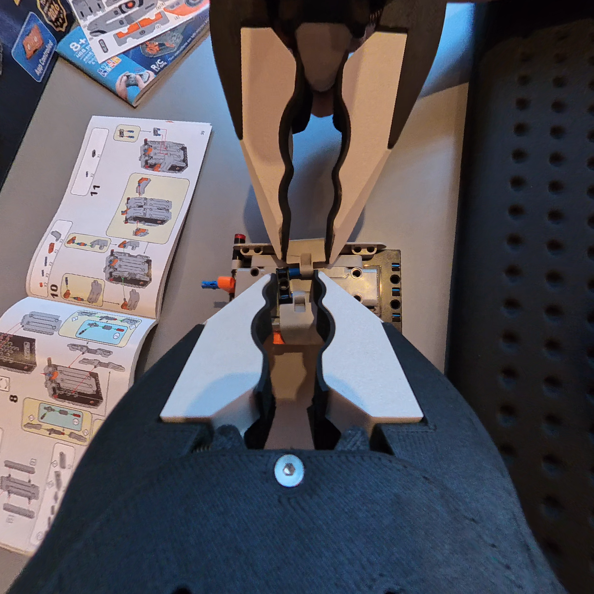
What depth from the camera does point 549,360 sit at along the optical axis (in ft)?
0.49

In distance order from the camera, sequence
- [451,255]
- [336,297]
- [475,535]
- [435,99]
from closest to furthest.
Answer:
1. [475,535]
2. [336,297]
3. [451,255]
4. [435,99]

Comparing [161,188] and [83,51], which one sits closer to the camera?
[161,188]

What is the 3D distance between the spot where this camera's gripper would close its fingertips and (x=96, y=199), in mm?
211

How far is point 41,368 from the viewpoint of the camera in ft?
0.62

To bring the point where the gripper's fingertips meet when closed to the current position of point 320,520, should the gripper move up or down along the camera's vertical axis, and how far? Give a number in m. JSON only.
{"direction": "down", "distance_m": 0.054}

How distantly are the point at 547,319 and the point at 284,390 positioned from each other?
176 mm

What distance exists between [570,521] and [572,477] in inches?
0.89

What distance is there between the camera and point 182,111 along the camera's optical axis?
0.24m

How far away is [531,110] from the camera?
17.9 cm

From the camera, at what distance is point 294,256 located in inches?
5.95

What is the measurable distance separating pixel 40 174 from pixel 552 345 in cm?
43.9

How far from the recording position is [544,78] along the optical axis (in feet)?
0.60

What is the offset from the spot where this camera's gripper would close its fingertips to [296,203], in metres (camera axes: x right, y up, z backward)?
(0.000, 0.064, -0.056)

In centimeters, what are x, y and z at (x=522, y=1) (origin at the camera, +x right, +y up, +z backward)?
(17.8, 23.3, -19.7)

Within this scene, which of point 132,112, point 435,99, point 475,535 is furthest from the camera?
point 132,112

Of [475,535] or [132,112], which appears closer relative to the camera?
[475,535]

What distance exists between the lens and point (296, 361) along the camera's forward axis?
0.19 metres

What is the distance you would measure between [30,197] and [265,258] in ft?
0.84

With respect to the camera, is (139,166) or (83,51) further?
(83,51)

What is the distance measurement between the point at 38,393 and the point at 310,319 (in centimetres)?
21.9

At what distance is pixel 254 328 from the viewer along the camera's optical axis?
9.3 centimetres

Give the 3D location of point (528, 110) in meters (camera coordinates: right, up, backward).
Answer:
(0.167, 0.134, -0.179)

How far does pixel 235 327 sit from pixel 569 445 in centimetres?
19.8

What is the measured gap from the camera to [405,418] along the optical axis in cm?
6.3

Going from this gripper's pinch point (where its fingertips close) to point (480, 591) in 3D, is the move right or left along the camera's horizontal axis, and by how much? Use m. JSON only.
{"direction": "right", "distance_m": 0.028}

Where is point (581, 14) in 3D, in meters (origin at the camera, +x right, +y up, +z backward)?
(0.215, 0.213, -0.188)
